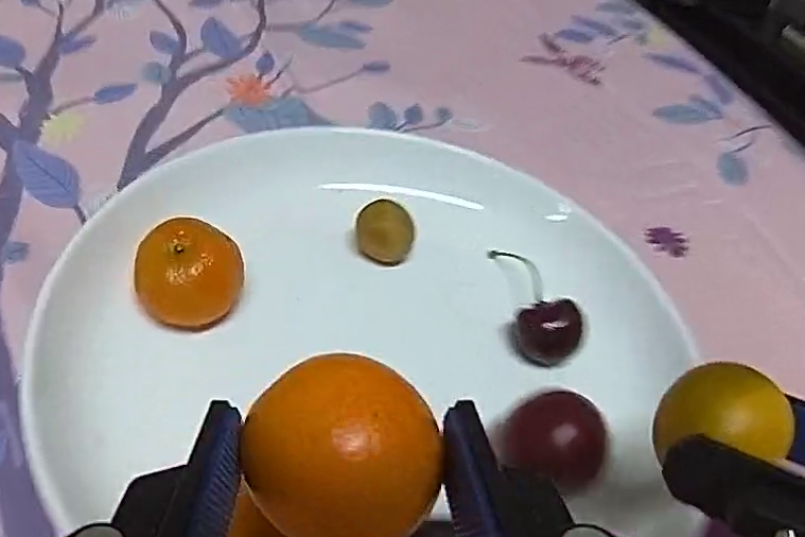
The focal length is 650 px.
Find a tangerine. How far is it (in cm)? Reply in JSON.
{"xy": [338, 440], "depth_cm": 10.9}
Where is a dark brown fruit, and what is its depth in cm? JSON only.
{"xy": [557, 435], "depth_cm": 19.8}
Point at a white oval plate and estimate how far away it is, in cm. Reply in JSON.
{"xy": [115, 397], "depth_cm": 22.0}
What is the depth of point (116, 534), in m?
0.08
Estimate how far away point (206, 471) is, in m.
0.10
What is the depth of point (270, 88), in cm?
37.4
